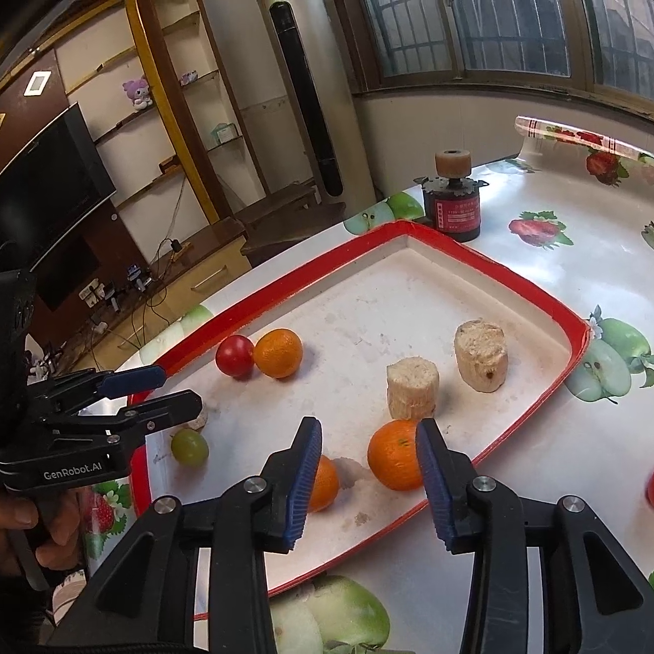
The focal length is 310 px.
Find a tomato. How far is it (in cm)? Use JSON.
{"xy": [233, 355], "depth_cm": 21.2}
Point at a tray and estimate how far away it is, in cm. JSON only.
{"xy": [387, 296], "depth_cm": 25.3}
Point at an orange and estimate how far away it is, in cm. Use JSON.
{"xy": [390, 453], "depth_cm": 13.8}
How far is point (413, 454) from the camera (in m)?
0.14
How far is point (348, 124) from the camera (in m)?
1.50
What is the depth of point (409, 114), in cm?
135.7
